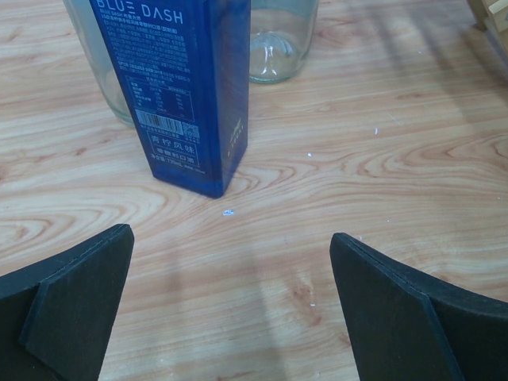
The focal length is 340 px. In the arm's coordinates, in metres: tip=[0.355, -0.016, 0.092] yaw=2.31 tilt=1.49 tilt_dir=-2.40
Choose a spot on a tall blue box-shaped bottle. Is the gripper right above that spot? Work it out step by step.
Tall blue box-shaped bottle: at (176, 40)
Spot straight below the gripper: (238, 298)
Error right in the image ≈ -0.023 m
Error up in the image ≈ 0.071 m
Image right, in the arm's axes = (cos(yaw), sin(yaw)) = (cos(2.31), sin(2.31)) = (-0.674, 0.739)
Image up, in the arm's axes = (-sin(yaw), cos(yaw)) = (-0.739, -0.674)
Move = error right * image right + error up * image up = -0.023 * (-0.674, 0.739) + 0.071 * (-0.739, -0.674) = (-0.037, -0.065) m
Goal = tip + move = (0.355, -0.016) + (-0.037, -0.065) = (0.318, -0.081) m
Length of the move = sqrt((-0.037)^2 + (-0.065)^2) = 0.075 m
Lined up (within 0.02 m)? 0.075 >= 0.02, so no
